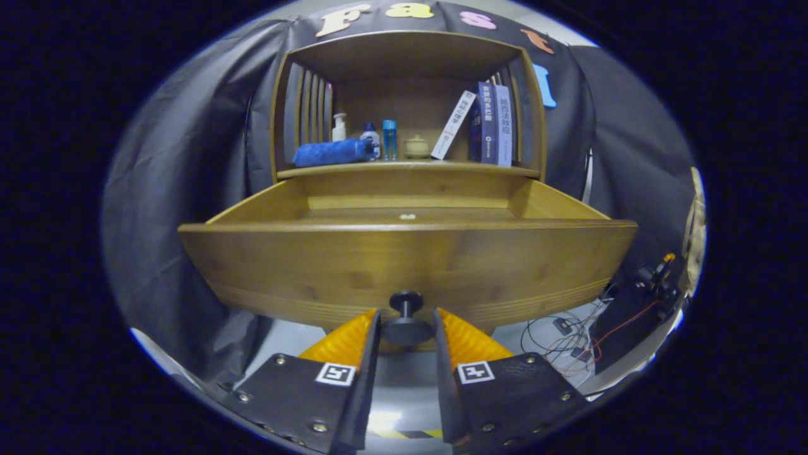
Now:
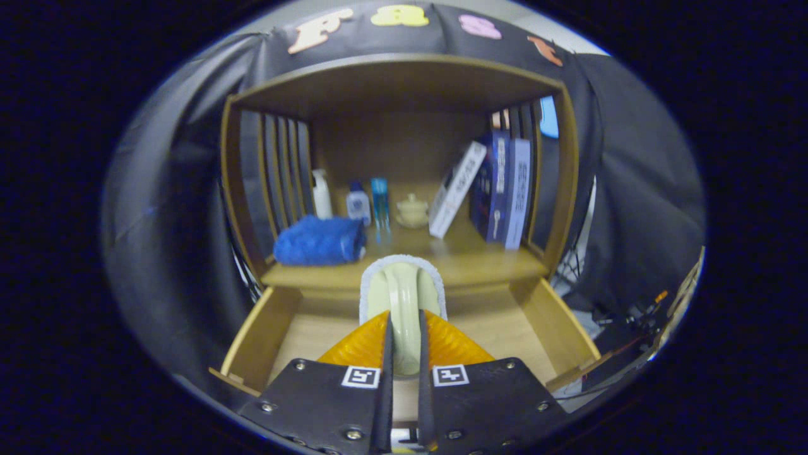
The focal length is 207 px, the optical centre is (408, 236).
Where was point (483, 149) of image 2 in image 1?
[473, 95]
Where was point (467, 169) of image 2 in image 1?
[461, 107]
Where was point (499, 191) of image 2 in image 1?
[487, 120]
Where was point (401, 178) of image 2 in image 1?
[409, 125]
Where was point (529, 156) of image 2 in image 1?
[509, 97]
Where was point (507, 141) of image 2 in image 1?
[490, 87]
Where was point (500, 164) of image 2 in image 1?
[486, 102]
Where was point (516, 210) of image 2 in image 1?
[503, 133]
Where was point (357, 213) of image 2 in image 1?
hidden
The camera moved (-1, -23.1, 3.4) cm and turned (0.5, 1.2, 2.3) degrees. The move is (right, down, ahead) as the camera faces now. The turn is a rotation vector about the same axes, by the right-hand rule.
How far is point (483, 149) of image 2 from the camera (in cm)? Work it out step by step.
Same point in image 1: (473, 95)
Lens distortion: too large to triangulate
Depth by eye ≈ 38.1 cm
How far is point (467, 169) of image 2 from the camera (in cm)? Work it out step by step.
Same point in image 1: (461, 107)
Lens distortion: too large to triangulate
Depth by eye ≈ 40.5 cm
